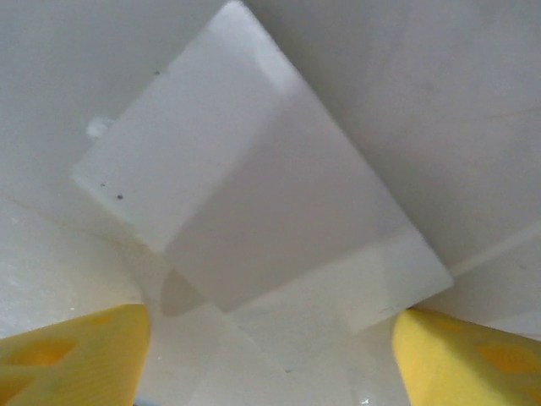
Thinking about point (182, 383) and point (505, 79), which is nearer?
point (505, 79)

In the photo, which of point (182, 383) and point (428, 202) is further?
point (182, 383)

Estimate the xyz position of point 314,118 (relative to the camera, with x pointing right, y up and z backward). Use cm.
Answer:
(0.9, 1.7, -6.8)

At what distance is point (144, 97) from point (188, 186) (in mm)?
21

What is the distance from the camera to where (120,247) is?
8.4 centimetres

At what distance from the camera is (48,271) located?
0.09 meters

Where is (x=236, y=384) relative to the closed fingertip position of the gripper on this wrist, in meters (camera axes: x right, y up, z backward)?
(-0.011, -0.023, -0.009)

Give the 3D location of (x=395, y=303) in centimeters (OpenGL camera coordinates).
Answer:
(3.3, -2.6, -8.4)

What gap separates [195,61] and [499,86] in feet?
0.20

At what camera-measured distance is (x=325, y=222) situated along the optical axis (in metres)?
0.08

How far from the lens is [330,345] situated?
3.56 inches

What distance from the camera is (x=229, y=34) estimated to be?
63 millimetres

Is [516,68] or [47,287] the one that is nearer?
[516,68]

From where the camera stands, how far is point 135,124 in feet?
0.23

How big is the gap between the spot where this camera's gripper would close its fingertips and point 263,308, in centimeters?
1.0

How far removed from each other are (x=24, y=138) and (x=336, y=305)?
0.275ft

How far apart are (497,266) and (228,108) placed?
0.07m

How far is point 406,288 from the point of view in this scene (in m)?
0.08

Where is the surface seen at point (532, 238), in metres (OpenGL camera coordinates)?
(0.062, -0.009, -0.077)

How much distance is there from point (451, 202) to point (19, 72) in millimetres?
98

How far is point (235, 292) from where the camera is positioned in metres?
0.09

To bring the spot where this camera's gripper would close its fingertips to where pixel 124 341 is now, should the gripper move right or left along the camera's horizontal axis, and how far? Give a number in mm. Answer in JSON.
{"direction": "left", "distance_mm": 36}

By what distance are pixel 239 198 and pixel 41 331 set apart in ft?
0.18

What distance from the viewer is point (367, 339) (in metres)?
0.09
